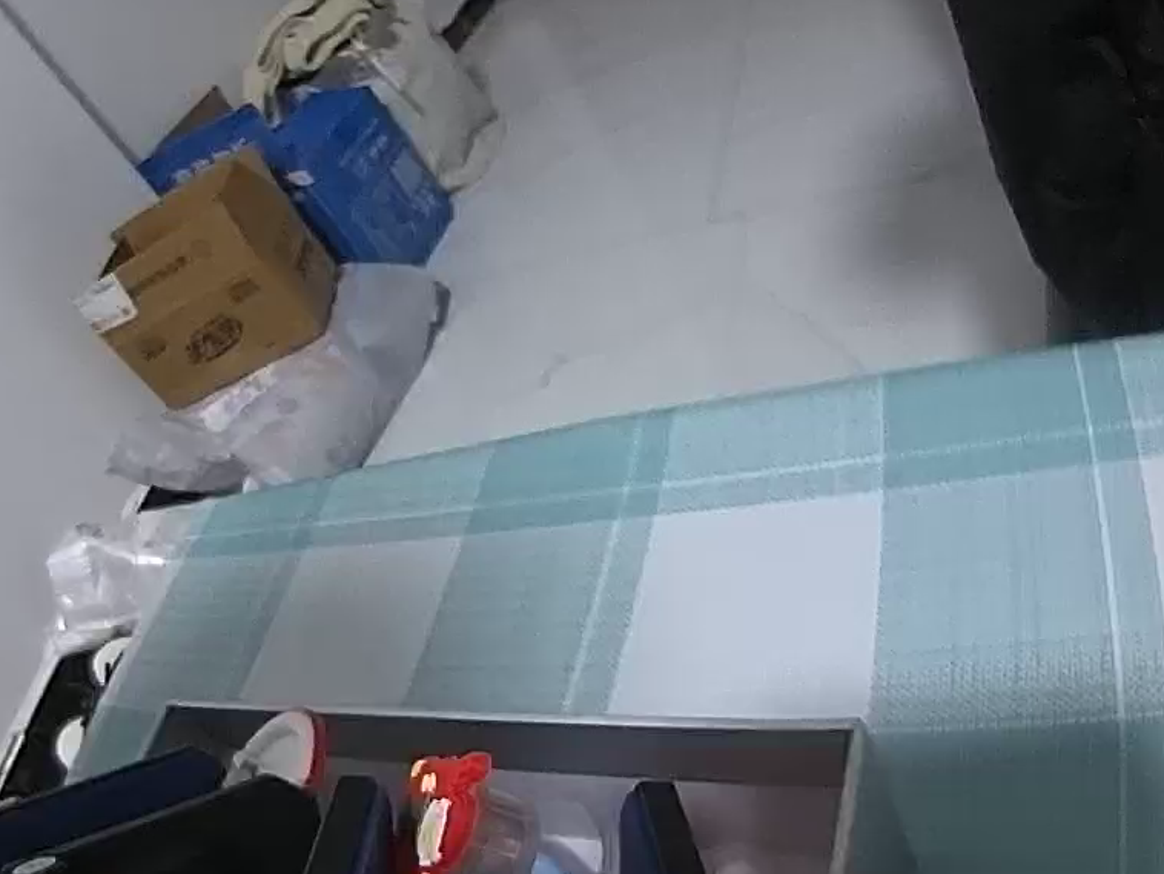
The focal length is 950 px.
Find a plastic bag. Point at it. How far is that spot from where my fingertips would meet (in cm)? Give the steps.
Where the fingertips would meet: pixel (517, 821), depth ≈ 12.9 cm
Plastic bag: pixel (310, 413), depth ≈ 109.2 cm
Ahead = object depth - fingertip depth = 109.2 - 12.9 = 96.3 cm
Right of the fingertips ≈ -23.5 cm
Down from the fingertips ≈ -20.8 cm
Distance = sqrt(ahead^2 + right^2 + down^2) = sqrt(96.3^2 + (-23.5)^2 + (-20.8)^2) = 101.3 cm
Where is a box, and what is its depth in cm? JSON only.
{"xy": [217, 281], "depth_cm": 107.9}
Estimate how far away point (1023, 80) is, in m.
0.323
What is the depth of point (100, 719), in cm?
36.0
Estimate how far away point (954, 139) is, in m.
1.010
